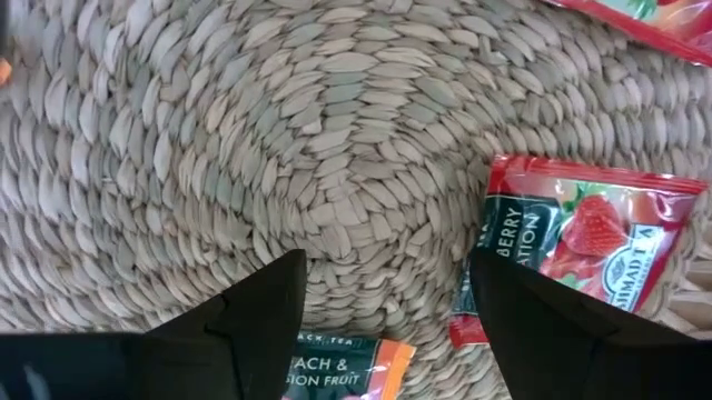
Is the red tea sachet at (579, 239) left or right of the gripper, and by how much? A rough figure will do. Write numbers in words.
right: six centimetres
